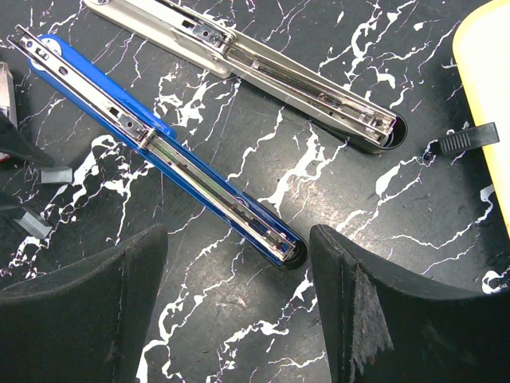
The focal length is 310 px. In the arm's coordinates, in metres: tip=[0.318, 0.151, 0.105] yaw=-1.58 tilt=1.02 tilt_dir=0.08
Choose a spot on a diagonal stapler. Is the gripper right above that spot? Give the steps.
Diagonal stapler: at (220, 49)
Going straight down, the gripper lands at: (254, 231)
Offset right in the image: about -0.024 m
Offset up in the image: about 0.131 m
Image right, in the arm's axes = (cos(yaw), sin(yaw)) = (cos(-1.58), sin(-1.58)) = (-0.009, -1.000)
Image up, in the arm's axes = (-sin(yaw), cos(yaw)) = (1.000, -0.009)
Move = offset right * image right + offset up * image up = -0.024 * (-0.009, -1.000) + 0.131 * (1.000, -0.009) = (0.131, 0.023) m
Target = tip + move = (0.318, 0.151) + (0.131, 0.023) = (0.449, 0.174) m
Distance to move = sqrt(0.131^2 + 0.023^2) = 0.133 m
Lined up (within 0.02 m)? 0.133 >= 0.02, so no
